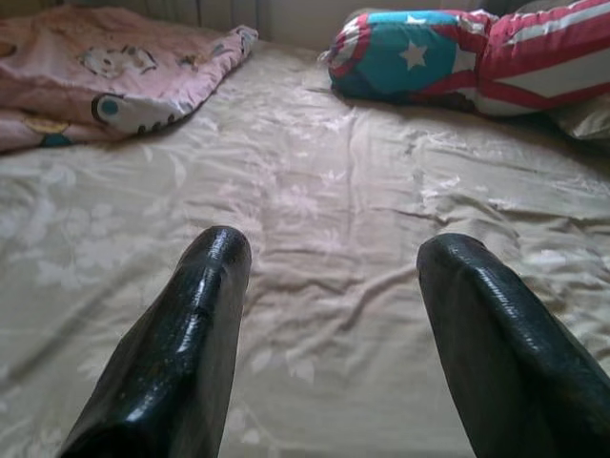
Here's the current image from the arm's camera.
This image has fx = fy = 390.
How much farther from the camera is the spot at column 161, row 89 than the spot at column 12, row 93? No need to be exact. Answer: 21 centimeters
How far does the camera sit from the beige floral bedsheet at column 315, row 210? No need to be exact. Answer: 62 centimeters
If you stretched a string from the pink cartoon blanket at column 104, row 67 straight to the spot at column 12, row 93, how long would it be? No need to be exact. Answer: 30 centimeters
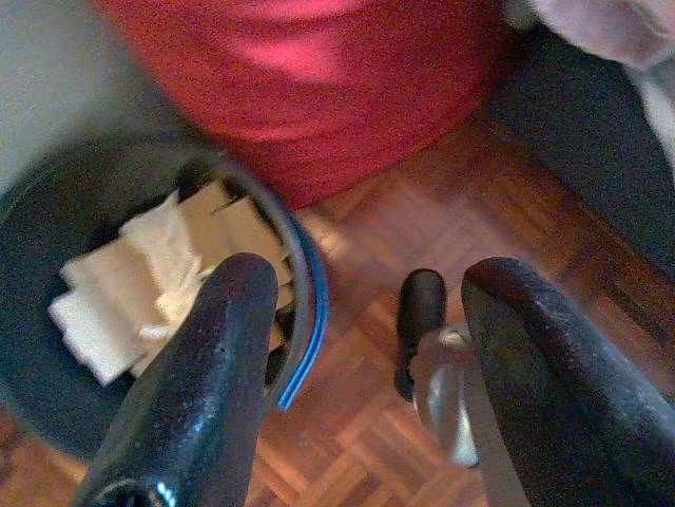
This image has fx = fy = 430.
How much farther from the camera is the spot at column 342, row 429 than the spot at column 230, row 216? No need to be exact. Answer: 18 centimeters
How far does the camera sit from the spot at column 537, row 471? No need to be exact. Answer: 7 centimeters
If you stretched a string from the parquet floor at column 422, row 211 straight to the spot at column 517, row 231, how long would it be? No need to be exact. Answer: 15 centimeters
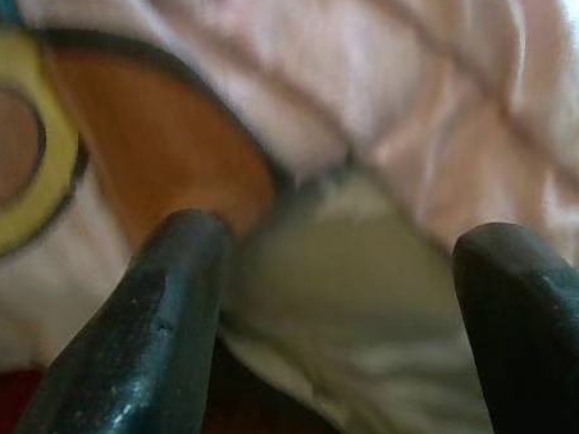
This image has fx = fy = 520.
How far does the camera sit from the spot at column 126, row 101? No need to be exact. Answer: 18 centimeters
If you stretched a string from the spot at column 561, row 377 straight to the hanging blanket at column 432, row 48, how long would it be? No need to be exact. Answer: 15 centimeters
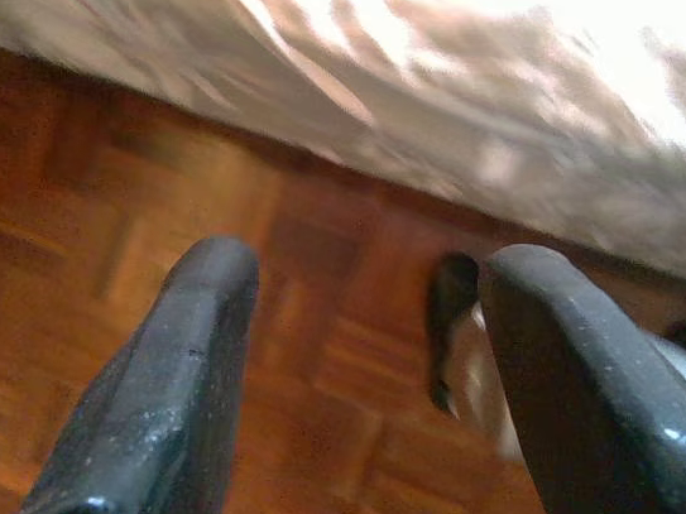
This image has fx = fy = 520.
How far does the camera sit from the spot at column 682, row 94? No need to be exact. Answer: 26 centimeters
If you stretched a string from the spot at column 449, row 30 straight to the spot at column 380, row 375, how long would it be? No need to be exact. Answer: 52 centimeters
